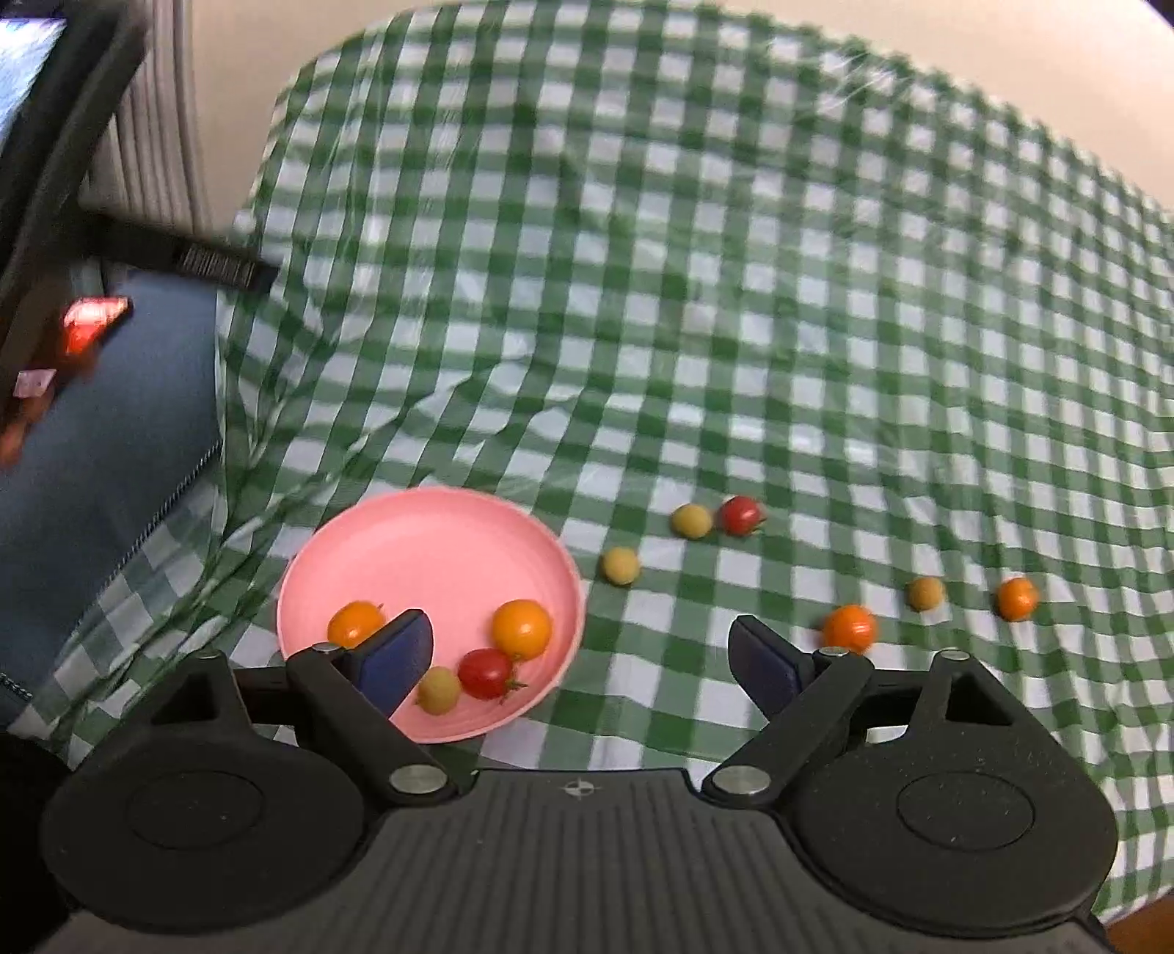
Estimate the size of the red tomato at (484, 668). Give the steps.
True span ≈ 3.3 cm
Endpoints: (476, 649), (498, 701)
Apparent span = √((498 − 476)² + (701 − 649)²) = 56 px
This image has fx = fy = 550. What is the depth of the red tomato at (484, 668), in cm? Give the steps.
Distance = focal length × true span / apparent span = 550 × 3.3 / 56 = 32.4 cm
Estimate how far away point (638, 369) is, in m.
0.555
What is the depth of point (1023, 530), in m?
0.422
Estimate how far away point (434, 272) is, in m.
0.545
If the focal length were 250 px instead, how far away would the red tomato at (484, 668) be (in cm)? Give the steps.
Distance = focal length × true span / apparent span = 250 × 3.3 / 56 = 14.7 cm
